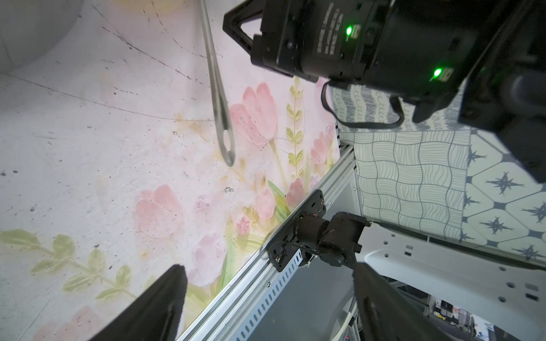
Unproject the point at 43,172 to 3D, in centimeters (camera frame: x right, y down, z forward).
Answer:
(-20.8, 0.6, 17.5)

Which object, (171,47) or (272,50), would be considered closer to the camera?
(272,50)

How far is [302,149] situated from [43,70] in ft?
1.267

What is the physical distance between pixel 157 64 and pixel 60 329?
281 millimetres

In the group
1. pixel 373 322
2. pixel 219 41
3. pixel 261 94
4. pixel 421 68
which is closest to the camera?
pixel 373 322

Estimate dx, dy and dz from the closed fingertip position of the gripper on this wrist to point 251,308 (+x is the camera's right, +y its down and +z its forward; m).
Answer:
(-0.033, 0.200, 0.265)

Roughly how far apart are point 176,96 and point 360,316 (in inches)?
10.70

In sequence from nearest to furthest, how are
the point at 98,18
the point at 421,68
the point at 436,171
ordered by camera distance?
1. the point at 421,68
2. the point at 98,18
3. the point at 436,171

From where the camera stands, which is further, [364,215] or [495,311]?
[364,215]

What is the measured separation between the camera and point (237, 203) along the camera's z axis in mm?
326

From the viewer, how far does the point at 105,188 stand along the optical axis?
0.207 m

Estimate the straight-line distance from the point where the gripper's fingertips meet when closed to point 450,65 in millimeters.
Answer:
151

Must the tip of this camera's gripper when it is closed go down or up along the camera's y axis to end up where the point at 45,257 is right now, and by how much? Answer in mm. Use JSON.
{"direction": "down", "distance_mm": 31}

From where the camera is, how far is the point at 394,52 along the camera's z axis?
0.404ft

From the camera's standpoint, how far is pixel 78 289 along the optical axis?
19.9cm

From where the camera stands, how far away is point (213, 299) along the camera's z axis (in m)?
0.311

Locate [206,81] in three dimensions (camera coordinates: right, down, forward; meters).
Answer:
(-0.089, -0.112, 0.271)

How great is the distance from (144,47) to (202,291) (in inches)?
12.62

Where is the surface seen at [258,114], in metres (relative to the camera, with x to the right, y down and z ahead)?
(-0.020, -0.086, 0.341)

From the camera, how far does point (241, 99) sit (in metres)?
0.314

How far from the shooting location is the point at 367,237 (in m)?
0.309

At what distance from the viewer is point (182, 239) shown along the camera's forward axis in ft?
0.877

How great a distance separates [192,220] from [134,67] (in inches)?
7.51

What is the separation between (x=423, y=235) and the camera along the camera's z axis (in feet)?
1.946

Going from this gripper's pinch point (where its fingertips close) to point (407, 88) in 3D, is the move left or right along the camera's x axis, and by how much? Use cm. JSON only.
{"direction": "right", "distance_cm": 9.4}

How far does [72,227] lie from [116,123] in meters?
0.107
